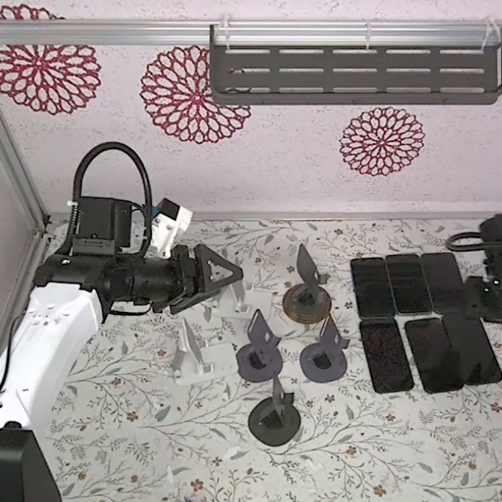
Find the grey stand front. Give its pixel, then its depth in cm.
(267, 424), 92.3 cm
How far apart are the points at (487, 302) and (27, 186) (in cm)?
93.5
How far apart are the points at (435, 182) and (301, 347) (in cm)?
48.3
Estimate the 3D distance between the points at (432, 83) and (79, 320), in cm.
69.3
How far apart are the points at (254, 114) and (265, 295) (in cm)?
34.9
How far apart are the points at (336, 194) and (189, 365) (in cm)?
50.6
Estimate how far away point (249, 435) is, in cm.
92.6
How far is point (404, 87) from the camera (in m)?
0.955
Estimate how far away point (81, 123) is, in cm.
109.8
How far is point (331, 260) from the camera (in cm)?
116.5
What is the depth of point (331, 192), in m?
1.249
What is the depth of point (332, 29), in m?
0.941
